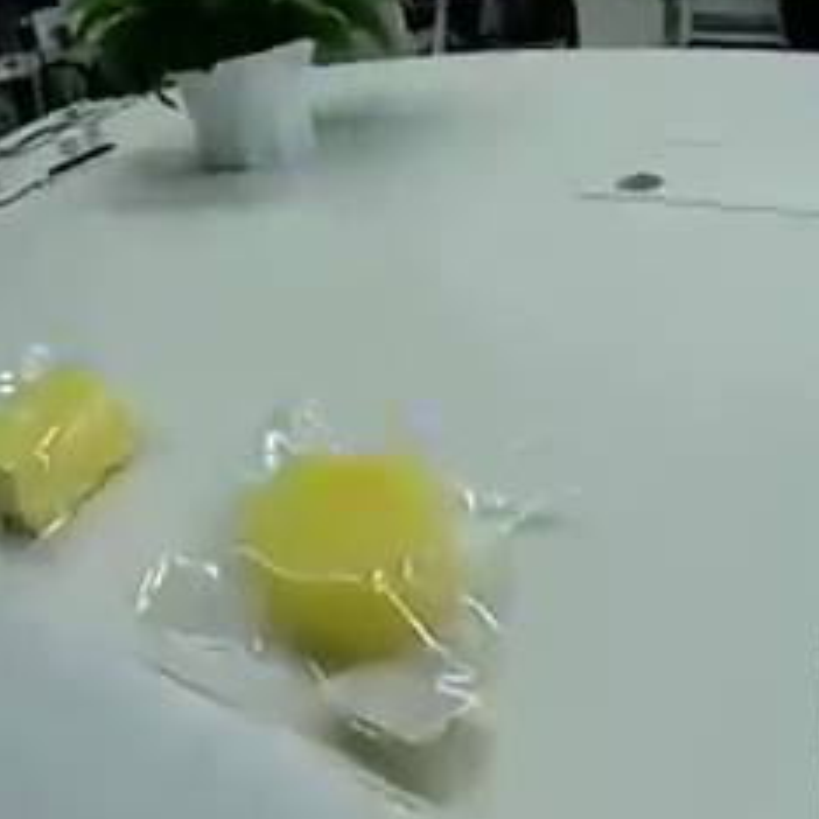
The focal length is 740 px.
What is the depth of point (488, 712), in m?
0.220
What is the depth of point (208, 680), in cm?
24.9
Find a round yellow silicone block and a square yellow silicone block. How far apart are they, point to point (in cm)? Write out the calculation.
Round yellow silicone block: pixel (351, 533), depth ≈ 25.1 cm
Square yellow silicone block: pixel (54, 439), depth ≈ 35.3 cm
Offset in the image plane ≈ 16.2 cm
Depth offset = 35.3 − 25.1 = 10.2 cm
Distance = √(offset in the image plane² + depth offset²) = √(16.2² + 10.2²) = 19.1 cm
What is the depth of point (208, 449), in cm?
37.8
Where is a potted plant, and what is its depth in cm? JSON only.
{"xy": [218, 1], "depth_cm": 69.6}
